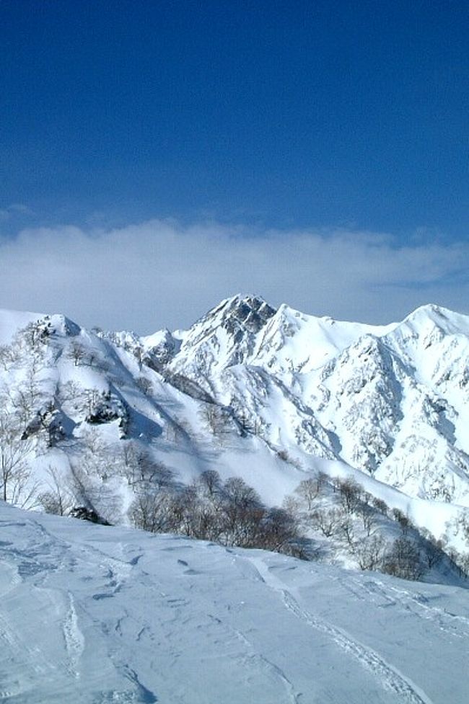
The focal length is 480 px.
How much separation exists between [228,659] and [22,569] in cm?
490

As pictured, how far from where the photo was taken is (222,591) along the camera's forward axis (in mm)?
10148

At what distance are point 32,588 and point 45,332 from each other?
242 ft

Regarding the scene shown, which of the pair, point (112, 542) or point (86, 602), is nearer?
point (86, 602)

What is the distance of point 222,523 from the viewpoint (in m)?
42.4

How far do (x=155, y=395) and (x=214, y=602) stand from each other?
69.8 metres

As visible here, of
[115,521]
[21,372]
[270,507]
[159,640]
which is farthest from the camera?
[21,372]

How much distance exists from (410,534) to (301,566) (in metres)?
47.9

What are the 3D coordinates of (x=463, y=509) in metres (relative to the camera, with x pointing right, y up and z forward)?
(34.58, -23.85, 72.88)

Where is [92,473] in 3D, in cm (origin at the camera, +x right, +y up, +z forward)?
(-1549, -1332, 5275)

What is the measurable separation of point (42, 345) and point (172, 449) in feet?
92.2

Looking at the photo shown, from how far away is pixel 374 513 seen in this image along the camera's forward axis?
2183 inches

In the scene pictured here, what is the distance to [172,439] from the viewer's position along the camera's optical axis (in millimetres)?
65375

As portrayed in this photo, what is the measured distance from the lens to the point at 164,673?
6555mm

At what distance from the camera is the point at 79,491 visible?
1887 inches

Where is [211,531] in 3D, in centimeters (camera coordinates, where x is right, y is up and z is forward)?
(-192, -1471, 3953)

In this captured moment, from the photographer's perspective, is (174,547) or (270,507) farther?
(270,507)

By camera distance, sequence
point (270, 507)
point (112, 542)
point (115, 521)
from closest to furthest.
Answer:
point (112, 542) → point (115, 521) → point (270, 507)

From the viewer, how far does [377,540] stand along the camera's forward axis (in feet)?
157

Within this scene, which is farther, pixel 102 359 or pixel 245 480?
pixel 102 359

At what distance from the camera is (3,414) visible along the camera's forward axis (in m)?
60.0

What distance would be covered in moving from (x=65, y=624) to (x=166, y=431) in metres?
59.8

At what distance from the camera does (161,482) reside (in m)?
53.9
